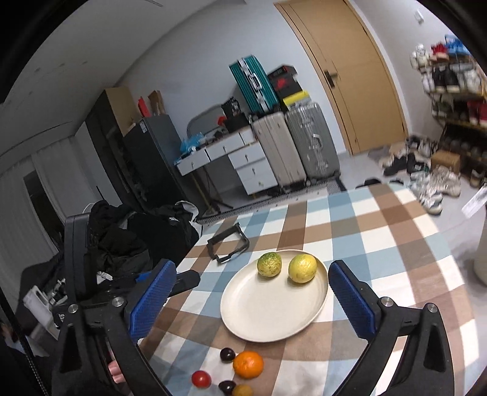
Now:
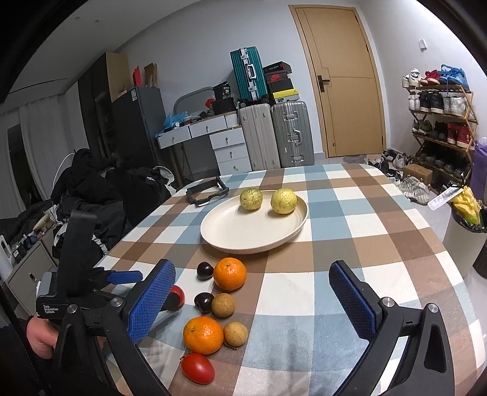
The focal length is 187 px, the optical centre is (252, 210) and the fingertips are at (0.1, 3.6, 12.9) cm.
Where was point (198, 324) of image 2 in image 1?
out of view
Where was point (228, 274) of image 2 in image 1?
[245, 370]
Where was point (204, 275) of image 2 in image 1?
[226, 360]
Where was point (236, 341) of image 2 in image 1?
out of view
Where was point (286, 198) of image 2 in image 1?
[303, 268]
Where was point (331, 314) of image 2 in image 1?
out of view
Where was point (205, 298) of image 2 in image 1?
[227, 385]
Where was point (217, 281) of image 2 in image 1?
[236, 373]
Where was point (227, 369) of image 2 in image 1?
out of view
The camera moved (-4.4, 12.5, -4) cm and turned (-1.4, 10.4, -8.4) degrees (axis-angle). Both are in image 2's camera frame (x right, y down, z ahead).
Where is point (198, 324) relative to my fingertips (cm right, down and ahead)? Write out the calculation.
Same point in image 1: out of view, so can't triangulate
Estimated depth ≈ 15.5 cm
Right of the camera ≈ -5.3 cm
Down from the camera ≈ 11.3 cm
From the fingertips = (right, down, depth) - fingertips = (-5.3, 11.3, 15.5) - (0.1, 3.6, 12.9) = (-5.4, 7.7, 2.6) cm
Would the fingertips close on that exact spot? no
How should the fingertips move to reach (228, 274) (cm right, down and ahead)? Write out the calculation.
Same point in image 1: (245, 370)
Lens distortion: too large to triangulate
Estimated depth ≈ 22.1 cm
Right of the camera ≈ -3.0 cm
Down from the camera ≈ 7.9 cm
From the fingertips = (right, down, depth) - fingertips = (-3.0, 7.9, 22.1) - (0.1, 3.6, 12.9) = (-3.1, 4.3, 9.2) cm
Would the fingertips close on that exact spot? no
